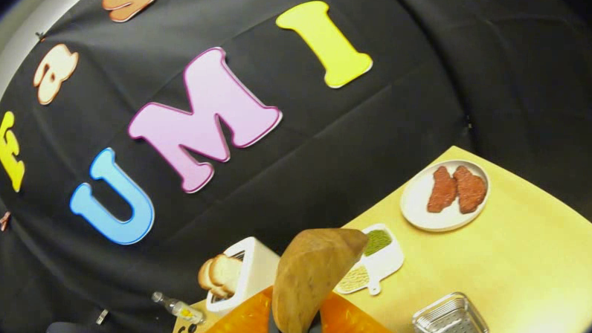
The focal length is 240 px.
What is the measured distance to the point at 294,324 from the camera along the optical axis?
83 mm

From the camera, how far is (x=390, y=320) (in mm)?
302

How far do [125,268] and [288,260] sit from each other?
98.7cm

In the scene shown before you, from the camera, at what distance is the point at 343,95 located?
0.648 meters

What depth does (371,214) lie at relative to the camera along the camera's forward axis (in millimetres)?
591

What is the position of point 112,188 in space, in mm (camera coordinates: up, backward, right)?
(-72, -620, -612)

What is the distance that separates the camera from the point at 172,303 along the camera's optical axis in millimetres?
548

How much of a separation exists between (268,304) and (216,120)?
600mm

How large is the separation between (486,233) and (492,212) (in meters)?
0.054

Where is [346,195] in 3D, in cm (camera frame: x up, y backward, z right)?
(-10.3, -72.6, 15.9)

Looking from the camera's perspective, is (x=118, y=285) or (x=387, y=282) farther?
(x=118, y=285)

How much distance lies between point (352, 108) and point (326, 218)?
39.5cm

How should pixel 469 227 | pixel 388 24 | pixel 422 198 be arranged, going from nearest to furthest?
pixel 469 227 → pixel 422 198 → pixel 388 24

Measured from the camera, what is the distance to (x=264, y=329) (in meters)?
0.080

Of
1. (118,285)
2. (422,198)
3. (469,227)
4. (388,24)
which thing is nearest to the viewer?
(469,227)

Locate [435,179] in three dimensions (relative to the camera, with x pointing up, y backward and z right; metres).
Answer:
(-0.031, -0.505, 0.337)

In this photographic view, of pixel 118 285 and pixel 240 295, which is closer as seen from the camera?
pixel 240 295

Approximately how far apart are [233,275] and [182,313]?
36.0 centimetres

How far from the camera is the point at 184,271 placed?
28.54 inches

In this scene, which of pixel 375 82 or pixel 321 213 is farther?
pixel 321 213

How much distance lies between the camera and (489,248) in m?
0.286

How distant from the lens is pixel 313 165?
2.257 ft

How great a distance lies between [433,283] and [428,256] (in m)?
0.070
